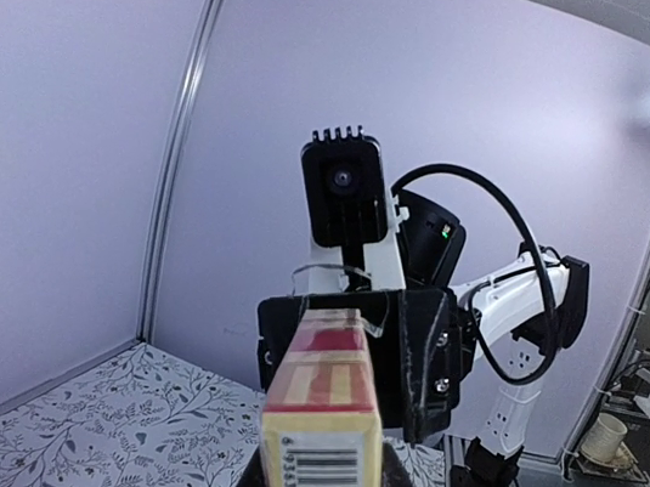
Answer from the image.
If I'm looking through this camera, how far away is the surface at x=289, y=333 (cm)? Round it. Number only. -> 17
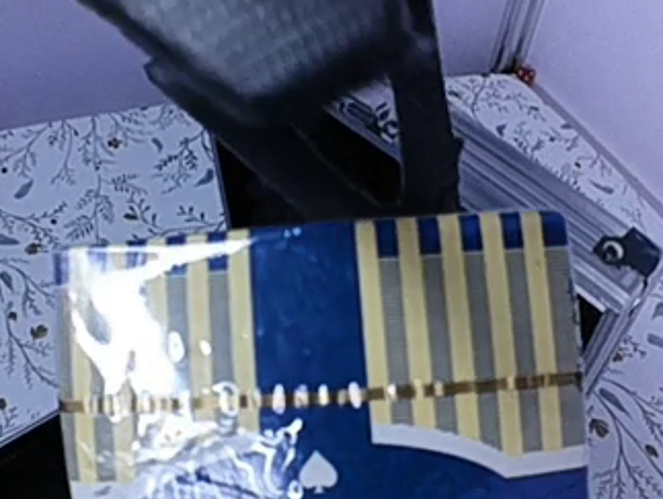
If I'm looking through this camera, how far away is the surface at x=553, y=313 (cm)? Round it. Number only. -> 8
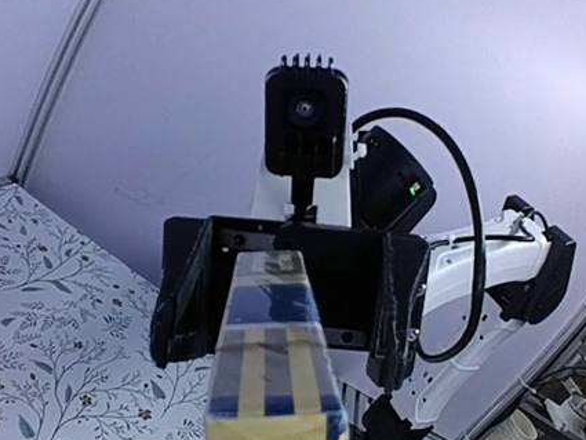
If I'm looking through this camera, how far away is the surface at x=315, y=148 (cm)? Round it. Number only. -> 21
